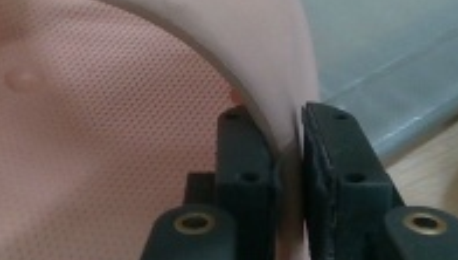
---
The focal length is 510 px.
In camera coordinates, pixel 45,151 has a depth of 15 centimetres.
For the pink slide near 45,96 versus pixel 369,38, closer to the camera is the pink slide near 45,96.
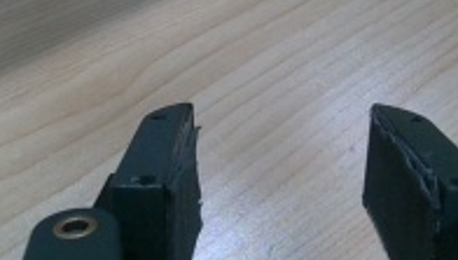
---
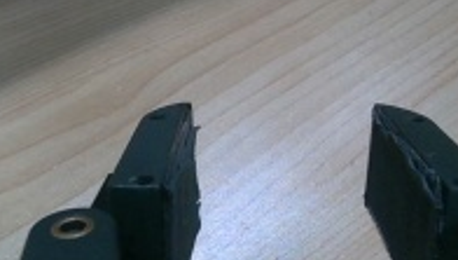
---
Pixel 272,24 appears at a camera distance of 22 centimetres.
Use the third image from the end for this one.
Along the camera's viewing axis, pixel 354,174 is 8 centimetres out.
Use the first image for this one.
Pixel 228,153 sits 9 centimetres from the camera.
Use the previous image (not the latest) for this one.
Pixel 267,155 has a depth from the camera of 18 centimetres.
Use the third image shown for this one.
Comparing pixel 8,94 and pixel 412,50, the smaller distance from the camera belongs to pixel 8,94.
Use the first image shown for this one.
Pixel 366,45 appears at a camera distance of 20 centimetres.
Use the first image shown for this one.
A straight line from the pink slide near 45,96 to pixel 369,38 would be 12 centimetres long.
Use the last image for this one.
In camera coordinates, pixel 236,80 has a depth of 20 centimetres.
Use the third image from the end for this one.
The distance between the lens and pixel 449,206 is 16 centimetres.
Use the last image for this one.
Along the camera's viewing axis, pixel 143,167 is 9 centimetres out.
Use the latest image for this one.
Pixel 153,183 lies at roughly 8 centimetres from the camera.
